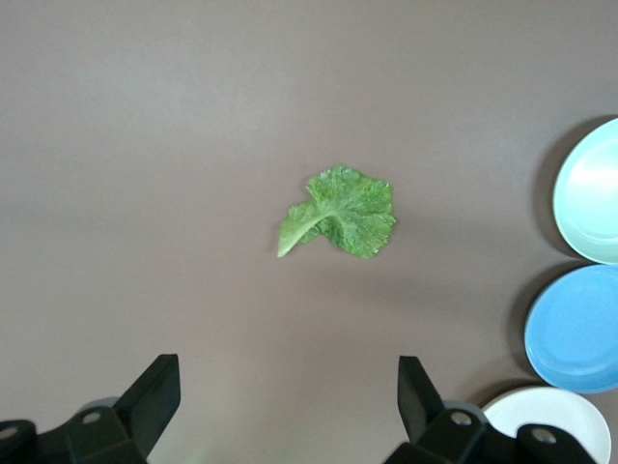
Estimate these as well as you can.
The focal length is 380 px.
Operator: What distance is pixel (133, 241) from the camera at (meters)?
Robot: Roughly 0.530 m from the viewpoint.
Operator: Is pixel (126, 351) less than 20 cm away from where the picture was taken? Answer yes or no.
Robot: No.
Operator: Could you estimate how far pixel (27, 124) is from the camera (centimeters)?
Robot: The depth is 49.6 cm.
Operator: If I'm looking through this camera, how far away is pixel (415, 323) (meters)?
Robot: Maybe 0.556 m.
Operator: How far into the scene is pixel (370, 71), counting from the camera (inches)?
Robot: The camera is 19.0 in from pixel (370, 71).
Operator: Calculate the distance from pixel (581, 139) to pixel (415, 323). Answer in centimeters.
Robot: Approximately 33.8 cm.
